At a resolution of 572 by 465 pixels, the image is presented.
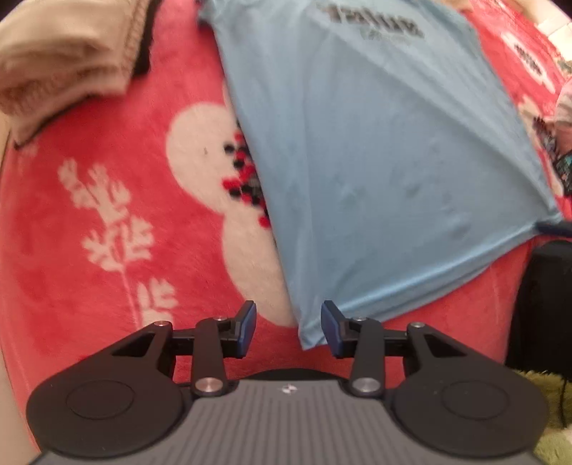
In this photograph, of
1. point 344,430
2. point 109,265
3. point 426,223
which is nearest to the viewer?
point 344,430

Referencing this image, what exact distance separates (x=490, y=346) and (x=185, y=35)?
1.827ft

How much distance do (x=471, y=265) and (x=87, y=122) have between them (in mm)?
463

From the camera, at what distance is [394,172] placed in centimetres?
24.7

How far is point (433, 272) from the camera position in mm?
244

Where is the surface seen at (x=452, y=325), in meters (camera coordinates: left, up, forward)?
(-0.186, -0.089, 0.249)

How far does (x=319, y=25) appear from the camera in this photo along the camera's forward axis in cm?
26.4

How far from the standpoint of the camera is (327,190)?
0.234 metres

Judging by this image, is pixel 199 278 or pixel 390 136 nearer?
pixel 199 278

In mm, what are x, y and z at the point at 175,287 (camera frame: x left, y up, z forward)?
(93, -34, 206)

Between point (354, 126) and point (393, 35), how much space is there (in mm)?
213

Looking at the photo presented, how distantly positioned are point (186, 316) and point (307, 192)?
148 mm

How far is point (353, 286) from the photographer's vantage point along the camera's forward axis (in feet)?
0.761

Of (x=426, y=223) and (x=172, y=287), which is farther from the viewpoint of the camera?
(x=426, y=223)

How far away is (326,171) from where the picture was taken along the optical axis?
236 millimetres

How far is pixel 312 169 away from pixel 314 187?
0.056 feet

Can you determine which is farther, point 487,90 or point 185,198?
point 487,90

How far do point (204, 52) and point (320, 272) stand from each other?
277mm

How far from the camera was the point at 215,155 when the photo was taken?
8.77 inches

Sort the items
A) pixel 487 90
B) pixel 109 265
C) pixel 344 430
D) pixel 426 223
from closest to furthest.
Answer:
pixel 344 430
pixel 109 265
pixel 426 223
pixel 487 90

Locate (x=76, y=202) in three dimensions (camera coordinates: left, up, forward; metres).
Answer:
(0.208, 0.043, 0.200)

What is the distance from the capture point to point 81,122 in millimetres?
207

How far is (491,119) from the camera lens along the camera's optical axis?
284 millimetres
